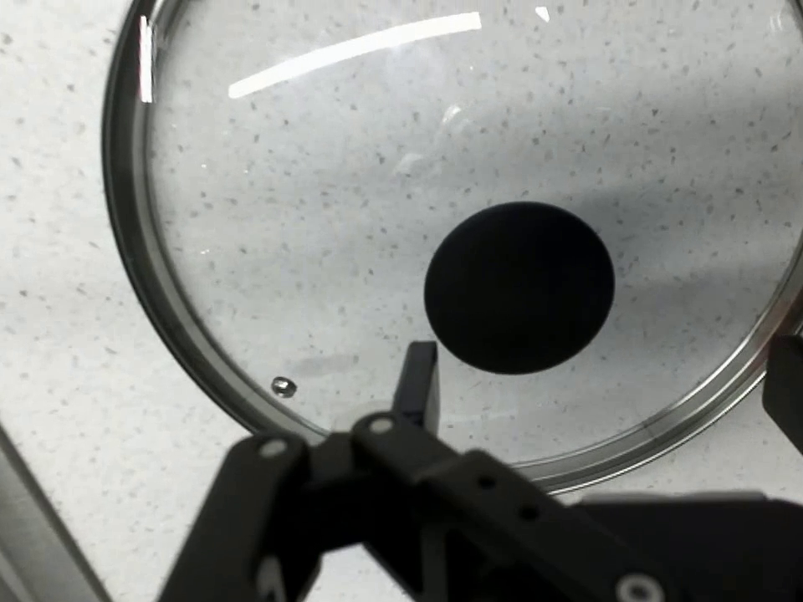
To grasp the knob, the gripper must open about 2.3 inches.
